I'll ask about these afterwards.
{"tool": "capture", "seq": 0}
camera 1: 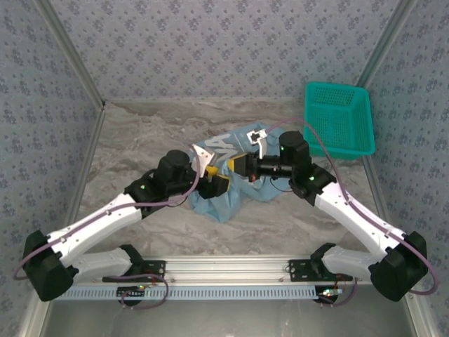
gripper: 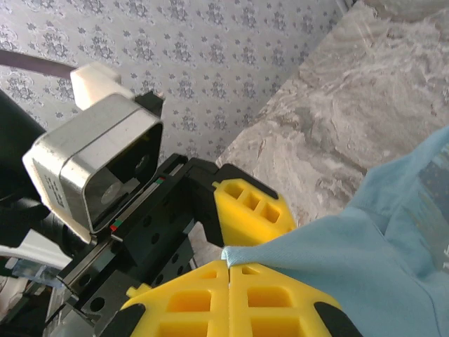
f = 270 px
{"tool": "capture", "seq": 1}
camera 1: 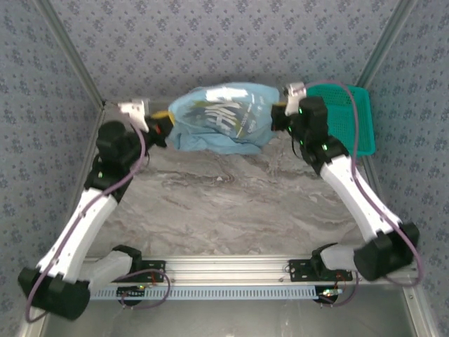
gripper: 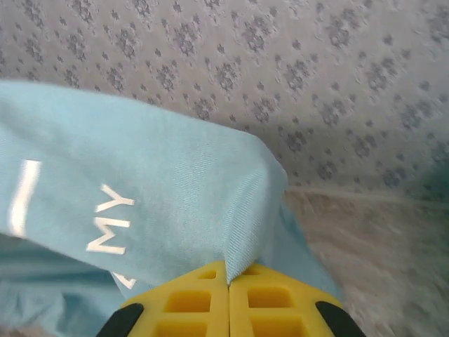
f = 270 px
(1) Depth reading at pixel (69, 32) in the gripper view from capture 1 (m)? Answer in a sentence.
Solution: The estimated depth of pixel (69, 32) in the gripper view from capture 1 from the camera is 0.494 m.
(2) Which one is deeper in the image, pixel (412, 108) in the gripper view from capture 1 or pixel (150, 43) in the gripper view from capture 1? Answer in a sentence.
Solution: Looking at pixel (150, 43) in the gripper view from capture 1 and pixel (412, 108) in the gripper view from capture 1, the one further back is pixel (150, 43) in the gripper view from capture 1.
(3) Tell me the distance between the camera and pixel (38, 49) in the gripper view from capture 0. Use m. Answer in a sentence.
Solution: From the look of it, pixel (38, 49) in the gripper view from capture 0 is 0.540 m from the camera.
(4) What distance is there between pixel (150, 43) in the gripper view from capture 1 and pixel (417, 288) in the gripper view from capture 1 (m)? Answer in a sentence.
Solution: The actual distance between pixel (150, 43) in the gripper view from capture 1 and pixel (417, 288) in the gripper view from capture 1 is close to 0.555 m.
